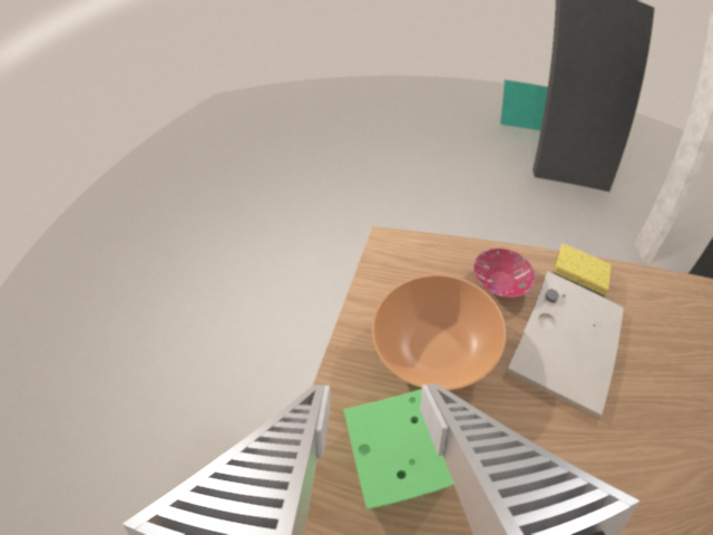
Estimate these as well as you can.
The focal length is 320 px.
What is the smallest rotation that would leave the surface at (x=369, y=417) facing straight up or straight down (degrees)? 0
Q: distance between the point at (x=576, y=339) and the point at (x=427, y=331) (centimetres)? 23.9
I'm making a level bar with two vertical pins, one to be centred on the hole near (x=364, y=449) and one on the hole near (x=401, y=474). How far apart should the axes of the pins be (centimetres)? 4.7
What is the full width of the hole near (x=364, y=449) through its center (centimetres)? 1.2
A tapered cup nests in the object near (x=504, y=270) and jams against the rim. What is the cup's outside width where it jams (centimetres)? 10.4
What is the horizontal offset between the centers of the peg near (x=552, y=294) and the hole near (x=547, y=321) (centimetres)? 5.1
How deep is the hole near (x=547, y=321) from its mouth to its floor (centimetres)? 0.6
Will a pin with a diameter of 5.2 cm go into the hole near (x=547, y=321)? No
